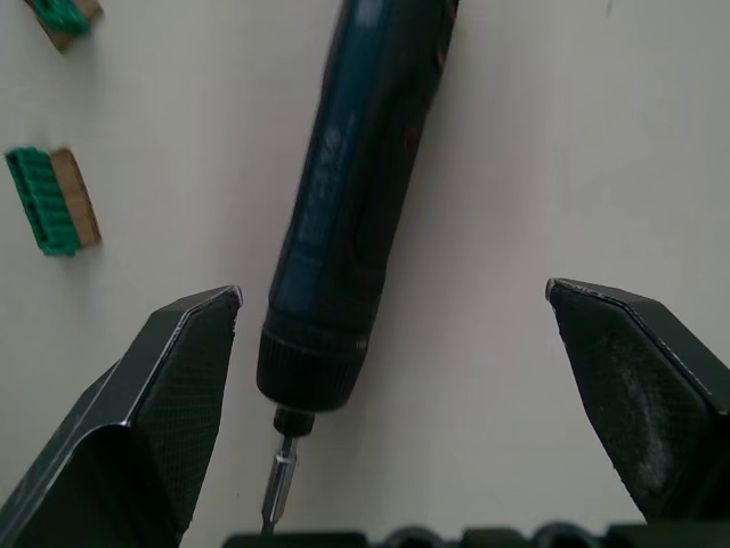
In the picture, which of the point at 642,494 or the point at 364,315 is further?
the point at 364,315

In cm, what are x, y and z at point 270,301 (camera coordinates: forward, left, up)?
(14.5, 3.1, -1.1)

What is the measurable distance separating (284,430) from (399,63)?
0.122 m

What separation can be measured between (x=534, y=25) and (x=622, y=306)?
0.111 meters

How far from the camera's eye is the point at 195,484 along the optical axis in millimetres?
75

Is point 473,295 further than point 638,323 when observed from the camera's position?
Yes

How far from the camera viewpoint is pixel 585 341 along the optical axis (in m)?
0.087

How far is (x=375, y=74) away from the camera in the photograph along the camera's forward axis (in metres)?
0.125

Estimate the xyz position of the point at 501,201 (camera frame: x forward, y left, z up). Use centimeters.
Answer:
(15.4, -4.7, 2.3)

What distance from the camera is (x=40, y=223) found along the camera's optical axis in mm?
186

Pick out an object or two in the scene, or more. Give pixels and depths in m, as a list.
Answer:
- screwdriver (348, 217): 0.132 m

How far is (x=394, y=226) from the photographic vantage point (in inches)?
5.58

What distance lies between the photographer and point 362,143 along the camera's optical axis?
0.420 ft

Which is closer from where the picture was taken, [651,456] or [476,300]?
[651,456]

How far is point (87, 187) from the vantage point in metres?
0.193

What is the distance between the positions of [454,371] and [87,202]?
0.559 feet

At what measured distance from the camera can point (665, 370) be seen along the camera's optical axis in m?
0.065

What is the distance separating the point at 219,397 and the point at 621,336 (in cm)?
7.6
